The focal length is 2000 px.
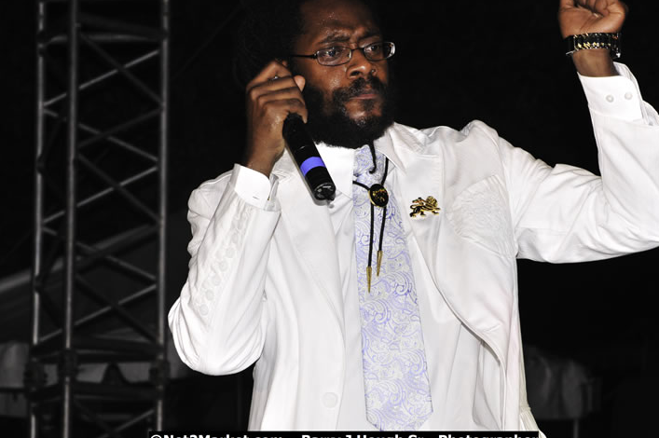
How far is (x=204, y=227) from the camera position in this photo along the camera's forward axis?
4.77 meters

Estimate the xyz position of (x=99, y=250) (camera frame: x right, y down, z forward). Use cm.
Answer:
(-111, 15, 965)

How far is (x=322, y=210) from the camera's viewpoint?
459 cm

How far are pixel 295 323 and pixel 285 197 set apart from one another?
47cm

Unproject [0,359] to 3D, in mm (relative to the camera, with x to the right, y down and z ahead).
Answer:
(-1847, 787, 11261)

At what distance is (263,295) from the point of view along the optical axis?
4.44 metres

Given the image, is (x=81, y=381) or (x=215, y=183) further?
(x=81, y=381)

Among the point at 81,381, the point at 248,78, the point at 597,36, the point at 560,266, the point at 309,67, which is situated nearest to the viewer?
the point at 597,36

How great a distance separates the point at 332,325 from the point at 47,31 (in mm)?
5659

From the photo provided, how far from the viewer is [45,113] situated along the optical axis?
391 inches

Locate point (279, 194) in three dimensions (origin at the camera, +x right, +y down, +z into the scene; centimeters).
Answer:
(-12, -6, 466)

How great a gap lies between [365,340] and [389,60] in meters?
1.24

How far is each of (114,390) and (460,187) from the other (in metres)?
5.23

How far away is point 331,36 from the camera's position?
17.1 ft

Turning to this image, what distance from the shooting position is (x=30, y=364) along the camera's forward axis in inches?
381

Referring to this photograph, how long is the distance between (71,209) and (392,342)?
499cm

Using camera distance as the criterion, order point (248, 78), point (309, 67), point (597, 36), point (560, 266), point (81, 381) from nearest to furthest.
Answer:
point (597, 36)
point (309, 67)
point (248, 78)
point (81, 381)
point (560, 266)

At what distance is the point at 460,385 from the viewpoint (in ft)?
14.3

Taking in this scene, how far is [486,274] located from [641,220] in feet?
1.15

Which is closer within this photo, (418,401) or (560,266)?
(418,401)

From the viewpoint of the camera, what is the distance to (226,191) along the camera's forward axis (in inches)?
169

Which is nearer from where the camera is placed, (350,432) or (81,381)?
(350,432)

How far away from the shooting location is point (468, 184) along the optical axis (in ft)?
15.1
